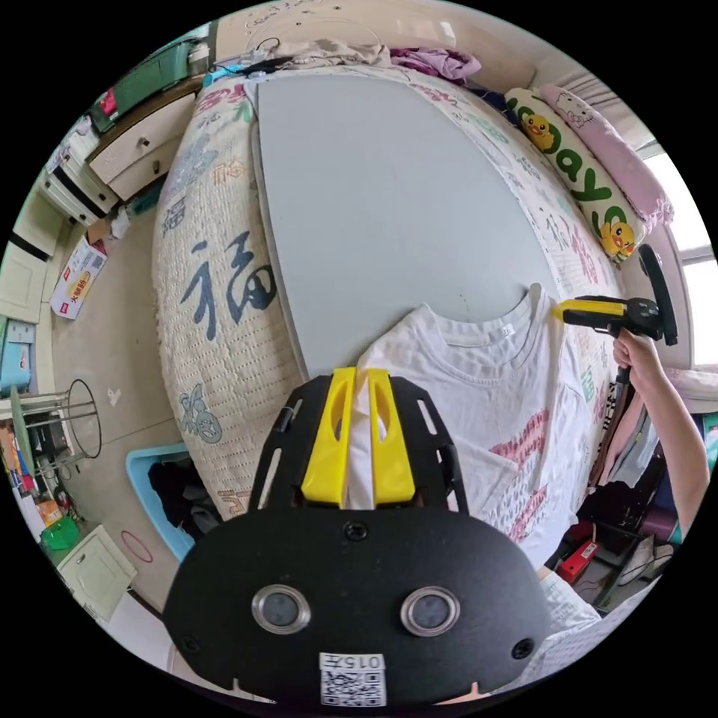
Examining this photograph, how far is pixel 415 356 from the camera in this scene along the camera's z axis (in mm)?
213

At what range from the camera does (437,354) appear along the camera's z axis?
0.719ft

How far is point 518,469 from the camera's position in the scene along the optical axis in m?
0.248

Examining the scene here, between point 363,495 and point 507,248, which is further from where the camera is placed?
point 507,248

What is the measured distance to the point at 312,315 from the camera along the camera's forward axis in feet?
0.636

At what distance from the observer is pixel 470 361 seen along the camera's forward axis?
0.747 feet

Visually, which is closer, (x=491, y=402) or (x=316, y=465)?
(x=316, y=465)

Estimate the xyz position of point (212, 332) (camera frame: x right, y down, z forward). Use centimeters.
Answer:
(-16.5, -3.7, 19.5)

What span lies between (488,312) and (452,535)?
267 millimetres

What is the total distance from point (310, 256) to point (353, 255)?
0.046 metres

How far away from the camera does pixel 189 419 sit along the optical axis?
0.194m

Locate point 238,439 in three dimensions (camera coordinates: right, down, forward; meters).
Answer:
(-0.136, 0.080, 0.197)

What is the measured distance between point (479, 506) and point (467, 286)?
302 mm

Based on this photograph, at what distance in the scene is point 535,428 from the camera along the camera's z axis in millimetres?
257

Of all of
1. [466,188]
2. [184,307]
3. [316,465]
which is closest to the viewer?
[316,465]

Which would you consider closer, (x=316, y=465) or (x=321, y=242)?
(x=316, y=465)

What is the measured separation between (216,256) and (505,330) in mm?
378

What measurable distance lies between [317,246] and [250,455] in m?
0.235

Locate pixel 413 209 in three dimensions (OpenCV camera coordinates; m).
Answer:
(0.067, -0.205, 0.225)

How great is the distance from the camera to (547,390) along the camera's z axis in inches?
10.44

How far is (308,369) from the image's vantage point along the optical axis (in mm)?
191

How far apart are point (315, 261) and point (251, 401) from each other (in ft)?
0.522

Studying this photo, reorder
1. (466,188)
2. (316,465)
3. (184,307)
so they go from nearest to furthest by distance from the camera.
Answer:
(316,465), (184,307), (466,188)
